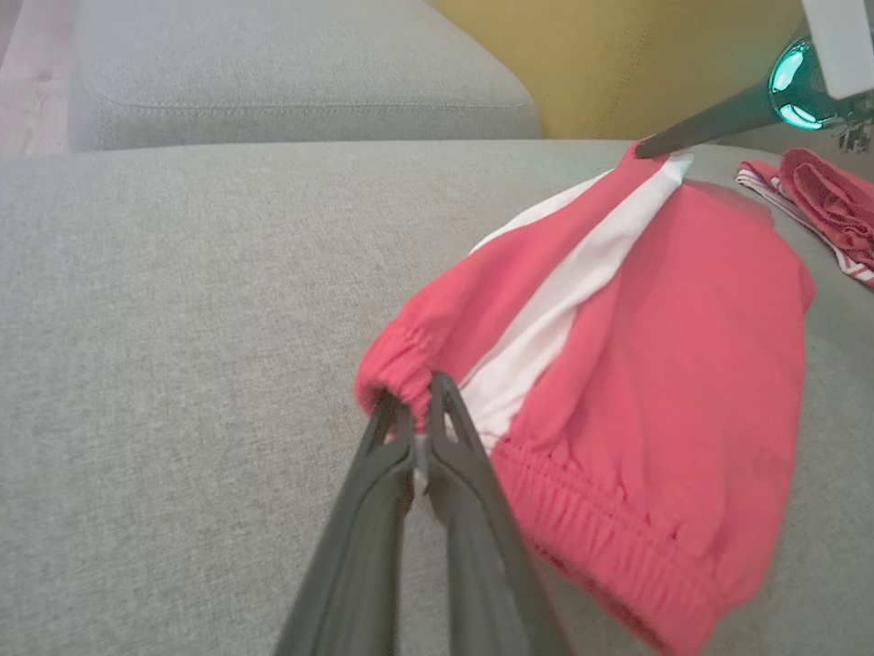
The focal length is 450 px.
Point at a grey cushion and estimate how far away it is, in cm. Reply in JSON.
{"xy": [201, 71], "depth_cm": 43.2}
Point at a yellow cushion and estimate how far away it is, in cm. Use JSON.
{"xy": [625, 65], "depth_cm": 55.5}
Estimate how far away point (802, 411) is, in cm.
22.9
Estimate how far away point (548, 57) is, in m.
0.631
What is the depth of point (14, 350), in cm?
17.2
